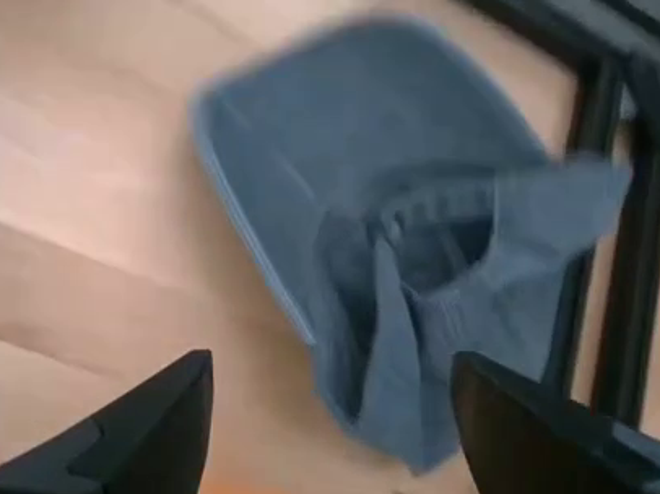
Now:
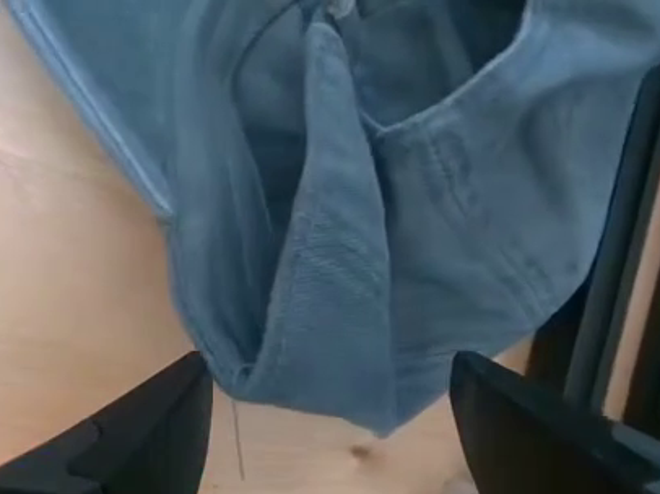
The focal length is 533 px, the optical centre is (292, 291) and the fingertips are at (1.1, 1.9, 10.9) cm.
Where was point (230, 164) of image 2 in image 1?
[334, 310]
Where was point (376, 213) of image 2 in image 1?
[412, 344]
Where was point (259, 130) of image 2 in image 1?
[348, 291]
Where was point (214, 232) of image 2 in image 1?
[333, 351]
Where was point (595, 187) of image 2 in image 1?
[538, 339]
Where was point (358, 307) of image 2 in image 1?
[404, 395]
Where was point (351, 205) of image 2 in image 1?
[401, 339]
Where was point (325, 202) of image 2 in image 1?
[388, 337]
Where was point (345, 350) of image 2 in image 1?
[404, 417]
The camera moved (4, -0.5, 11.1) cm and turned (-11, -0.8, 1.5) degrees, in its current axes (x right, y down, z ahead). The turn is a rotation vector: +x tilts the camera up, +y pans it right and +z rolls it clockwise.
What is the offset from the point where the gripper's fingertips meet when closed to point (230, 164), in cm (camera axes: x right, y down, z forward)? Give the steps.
In image 1: (334, 310)
Lens distortion: small
Without the rotation = (334, 310) rotated by (11, 0.8, -1.5) degrees = (341, 206)
Shift in x = 341 - 230 = 111 px
Pixels from centre = 341 - 292 = 49 px
Depth = (focal length · move right - pixels from centre · move ahead) / shift = (533 · 4 - 49 · 11.1) / 111 = (2132 - 543.9) / 111 = 1588.1 / 111 = 14.3 cm
Right of the camera = (x - centre x) · depth / focal length = (230 - 292) · 14.3 / 533 = -1.7 cm
Down from the camera = (y - centre y) · depth / focal length = (164 - 291) · 14.3 / 533 = -3.4 cm
Offset = (right, down, depth) - fingertips = (-1.7, -3.4, 14.3) - (1.1, 1.9, 10.9) = (-2.8, -5.3, 3.4) cm
Is that point where the fingertips would close? no
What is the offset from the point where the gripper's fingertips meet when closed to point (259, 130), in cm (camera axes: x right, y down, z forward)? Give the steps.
In image 1: (348, 291)
Lens distortion: small
Without the rotation = (348, 291) rotated by (11, 0.8, -1.5) degrees = (355, 186)
Shift in x = 355 - 259 = 96 px
Pixels from centre = 355 - 292 = 63 px
Depth = (focal length · move right - pixels from centre · move ahead) / shift = (533 · 4 - 63 · 11.1) / 96 = (2132 - 699.3) / 96 = 1432.7 / 96 = 14.9 cm
Right of the camera = (x - centre x) · depth / focal length = (259 - 292) · 14.9 / 533 = -0.9 cm
Down from the camera = (y - centre y) · depth / focal length = (130 - 291) · 14.9 / 533 = -4.5 cm
Offset = (right, down, depth) - fingertips = (-0.9, -4.5, 14.9) - (1.1, 1.9, 10.9) = (-2.0, -6.4, 4.0) cm
Is that point where the fingertips would close? no
